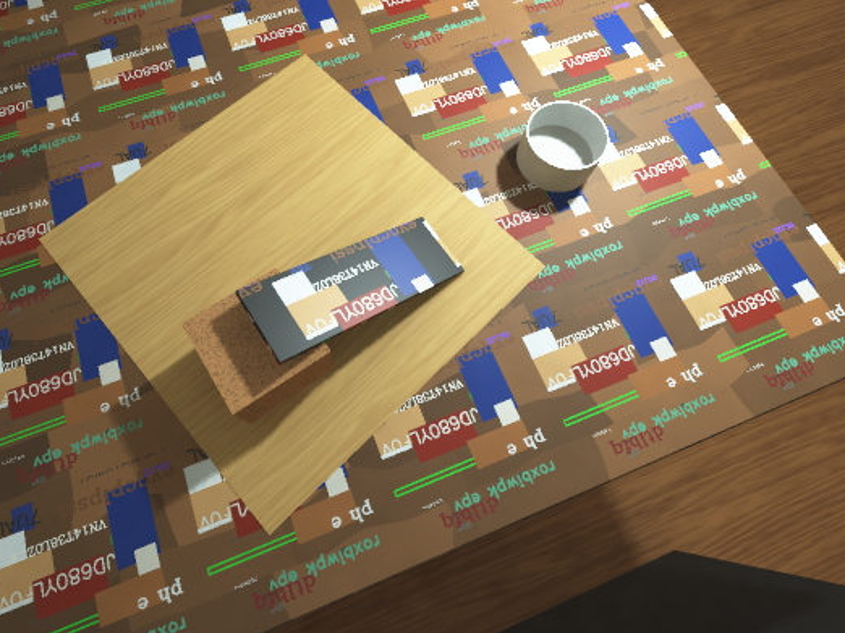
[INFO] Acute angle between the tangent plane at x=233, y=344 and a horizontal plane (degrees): 0
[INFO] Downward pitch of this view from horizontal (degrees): 72
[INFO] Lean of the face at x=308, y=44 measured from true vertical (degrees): 90
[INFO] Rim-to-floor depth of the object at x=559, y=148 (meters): 0.038
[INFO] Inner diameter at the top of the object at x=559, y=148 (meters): 0.082
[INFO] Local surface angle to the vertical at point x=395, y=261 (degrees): 68
